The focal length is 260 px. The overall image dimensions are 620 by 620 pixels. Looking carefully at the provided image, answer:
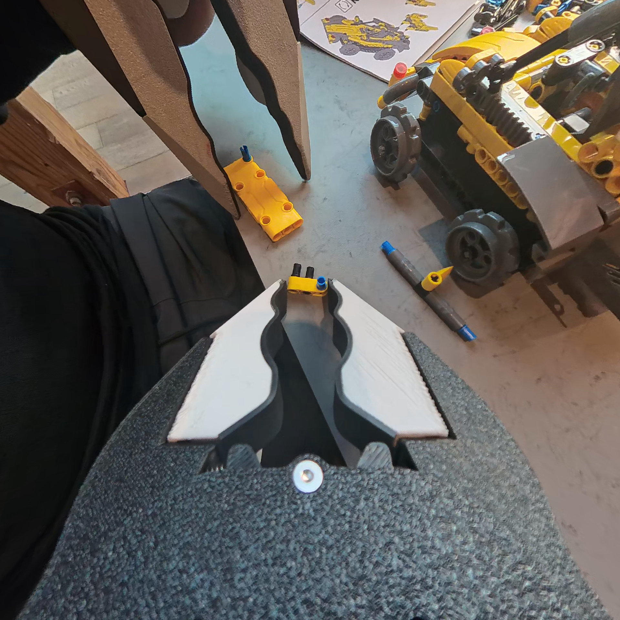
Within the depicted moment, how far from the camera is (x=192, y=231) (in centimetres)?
28.9

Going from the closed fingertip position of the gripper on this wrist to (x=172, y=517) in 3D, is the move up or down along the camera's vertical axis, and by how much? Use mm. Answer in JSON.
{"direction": "down", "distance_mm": 50}

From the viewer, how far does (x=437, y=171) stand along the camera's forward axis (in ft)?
0.508

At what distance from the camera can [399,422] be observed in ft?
0.217

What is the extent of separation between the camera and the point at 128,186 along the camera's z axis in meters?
1.035

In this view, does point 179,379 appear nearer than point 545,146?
Yes

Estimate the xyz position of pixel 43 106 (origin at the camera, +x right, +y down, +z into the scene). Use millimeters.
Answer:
(-724, -551, 705)

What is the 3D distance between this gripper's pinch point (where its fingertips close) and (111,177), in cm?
115.1

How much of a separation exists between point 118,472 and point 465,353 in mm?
151

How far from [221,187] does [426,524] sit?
0.165 metres

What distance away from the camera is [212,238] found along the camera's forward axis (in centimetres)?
29.2

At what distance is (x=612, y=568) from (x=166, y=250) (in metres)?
0.365

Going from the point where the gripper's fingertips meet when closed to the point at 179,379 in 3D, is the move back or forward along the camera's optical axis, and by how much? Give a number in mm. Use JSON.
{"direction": "back", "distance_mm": 76}

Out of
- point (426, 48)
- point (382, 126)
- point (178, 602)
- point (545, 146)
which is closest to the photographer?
point (178, 602)

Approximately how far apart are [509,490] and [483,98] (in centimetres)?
15.8

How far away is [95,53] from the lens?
0.343ft

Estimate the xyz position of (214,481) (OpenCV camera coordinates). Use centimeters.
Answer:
(-1.9, 3.3, 5.1)

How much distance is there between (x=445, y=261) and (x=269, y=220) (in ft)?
0.363

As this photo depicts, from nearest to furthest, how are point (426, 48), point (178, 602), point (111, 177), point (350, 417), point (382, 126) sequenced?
point (178, 602) < point (350, 417) < point (382, 126) < point (426, 48) < point (111, 177)

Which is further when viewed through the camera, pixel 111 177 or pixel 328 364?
pixel 111 177

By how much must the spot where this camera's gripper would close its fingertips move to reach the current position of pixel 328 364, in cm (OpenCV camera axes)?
(1.1, 4.4, -1.1)

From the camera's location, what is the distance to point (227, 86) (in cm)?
20.8

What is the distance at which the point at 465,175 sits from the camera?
0.145 metres

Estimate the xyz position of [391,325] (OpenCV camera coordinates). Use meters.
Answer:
(0.032, 0.006, 0.101)

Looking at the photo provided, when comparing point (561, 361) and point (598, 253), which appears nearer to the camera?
point (598, 253)

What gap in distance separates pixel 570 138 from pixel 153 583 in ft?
0.619

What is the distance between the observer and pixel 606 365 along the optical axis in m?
0.134
